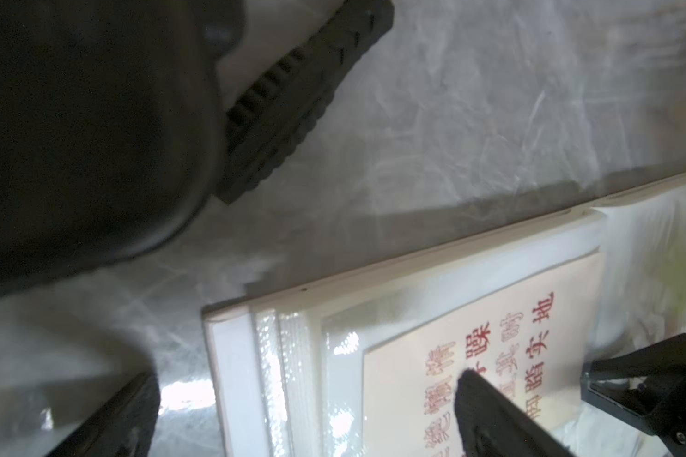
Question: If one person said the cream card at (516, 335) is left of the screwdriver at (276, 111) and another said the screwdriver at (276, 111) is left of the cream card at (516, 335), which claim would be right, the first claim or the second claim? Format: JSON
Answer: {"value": "the second claim"}

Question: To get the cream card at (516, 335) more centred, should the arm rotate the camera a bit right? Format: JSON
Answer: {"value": "yes"}

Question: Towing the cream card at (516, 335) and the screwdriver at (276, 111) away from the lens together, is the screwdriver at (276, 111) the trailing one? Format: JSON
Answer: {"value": "yes"}

